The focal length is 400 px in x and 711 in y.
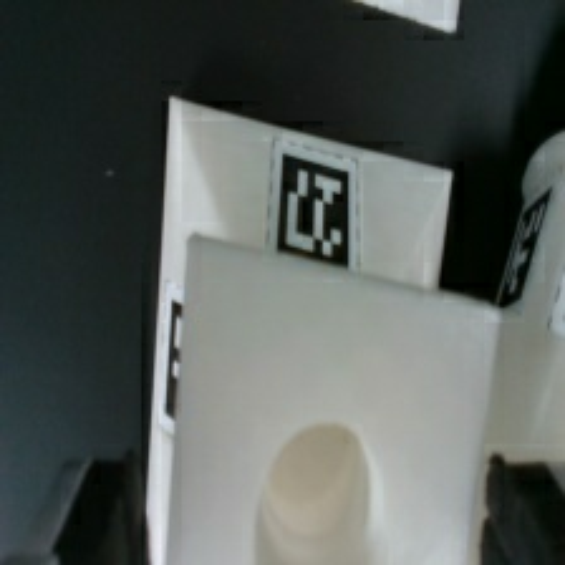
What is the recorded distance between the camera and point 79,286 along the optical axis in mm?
129

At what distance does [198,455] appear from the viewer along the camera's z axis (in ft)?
0.229

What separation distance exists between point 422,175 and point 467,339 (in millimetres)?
57

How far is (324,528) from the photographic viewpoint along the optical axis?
9.3 cm

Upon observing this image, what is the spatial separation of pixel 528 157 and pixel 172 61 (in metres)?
0.119

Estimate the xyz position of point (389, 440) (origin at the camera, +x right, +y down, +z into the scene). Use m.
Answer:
(0.019, 0.016, 0.072)

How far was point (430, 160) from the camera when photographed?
0.439ft

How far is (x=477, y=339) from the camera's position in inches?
2.78

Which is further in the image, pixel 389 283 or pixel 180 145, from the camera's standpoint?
pixel 180 145

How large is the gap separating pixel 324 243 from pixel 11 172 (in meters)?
0.098

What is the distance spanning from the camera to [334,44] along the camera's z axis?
5.03 inches

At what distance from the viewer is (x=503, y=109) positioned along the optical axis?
134mm

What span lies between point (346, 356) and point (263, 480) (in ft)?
0.063

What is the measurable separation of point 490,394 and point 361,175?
56 millimetres

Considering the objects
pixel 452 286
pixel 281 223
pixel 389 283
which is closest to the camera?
pixel 389 283

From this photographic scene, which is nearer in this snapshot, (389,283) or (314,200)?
(389,283)

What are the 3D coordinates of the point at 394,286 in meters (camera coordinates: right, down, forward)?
(0.019, 0.001, 0.069)

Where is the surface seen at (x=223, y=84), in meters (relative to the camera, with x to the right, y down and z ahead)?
(-0.020, -0.035, 0.126)

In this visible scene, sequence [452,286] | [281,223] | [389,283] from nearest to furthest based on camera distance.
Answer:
[389,283]
[281,223]
[452,286]

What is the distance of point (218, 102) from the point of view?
126 mm

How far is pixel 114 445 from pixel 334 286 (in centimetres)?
9.8

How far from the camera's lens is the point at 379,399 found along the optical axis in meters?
0.071
